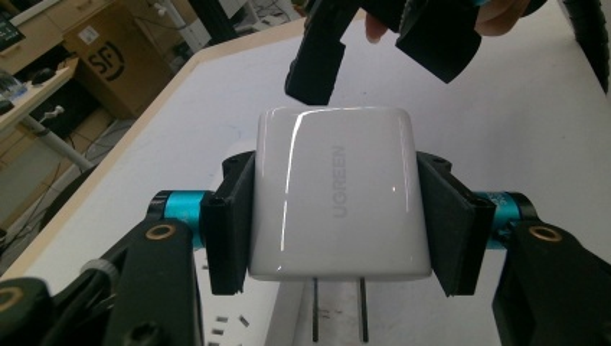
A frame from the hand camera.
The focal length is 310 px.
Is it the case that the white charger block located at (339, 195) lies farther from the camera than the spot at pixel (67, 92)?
no
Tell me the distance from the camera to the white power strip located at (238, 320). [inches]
Depth: 6.5 inches.
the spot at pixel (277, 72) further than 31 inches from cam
no
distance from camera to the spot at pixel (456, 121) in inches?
It's about 9.4 inches away.
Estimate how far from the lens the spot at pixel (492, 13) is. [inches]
6.5 inches from the camera.
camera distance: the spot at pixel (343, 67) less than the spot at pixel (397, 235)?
no
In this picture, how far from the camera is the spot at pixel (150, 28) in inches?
96.7 inches.
